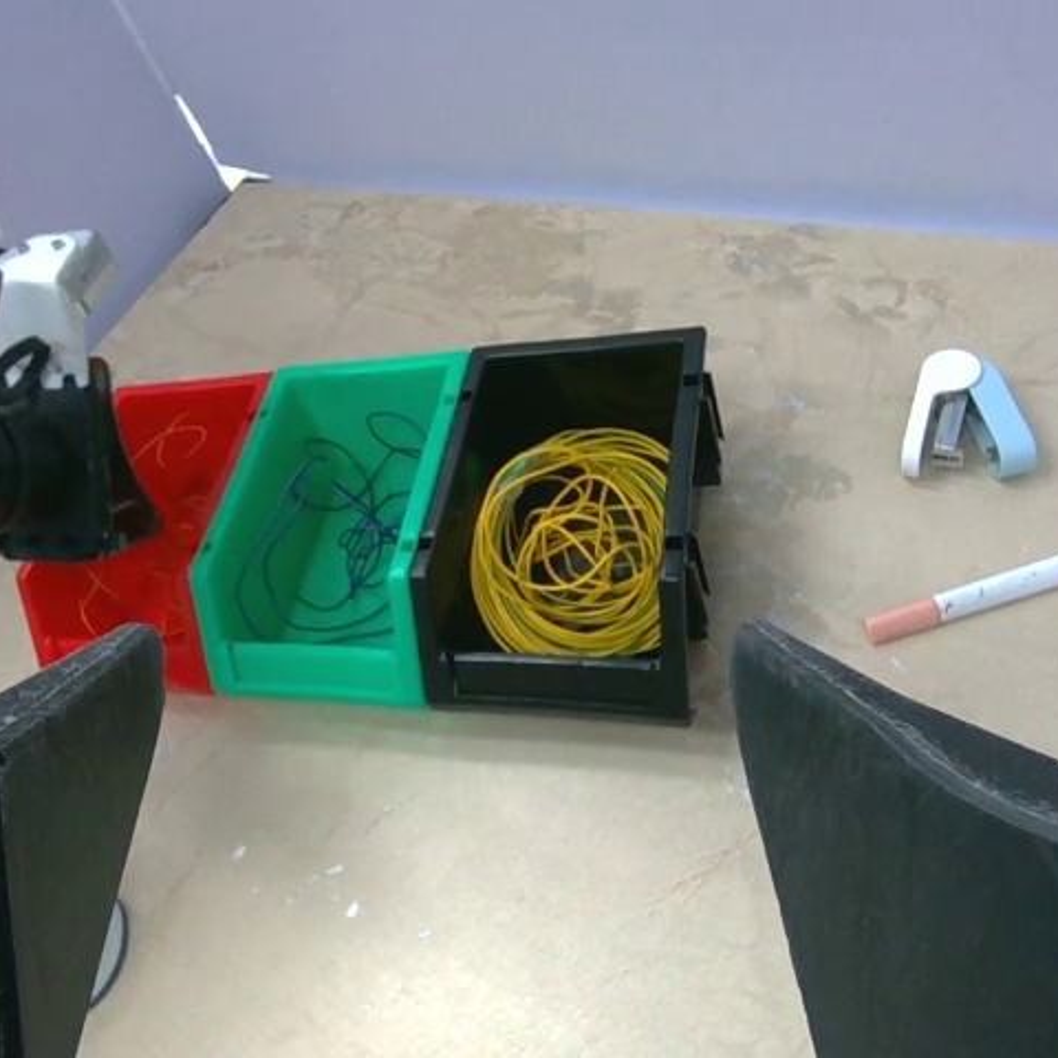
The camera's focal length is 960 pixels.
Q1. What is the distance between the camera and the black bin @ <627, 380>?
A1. approximately 0.480 meters

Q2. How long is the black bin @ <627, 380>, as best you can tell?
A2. approximately 0.182 meters

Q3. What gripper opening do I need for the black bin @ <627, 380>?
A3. approximately 0.120 meters

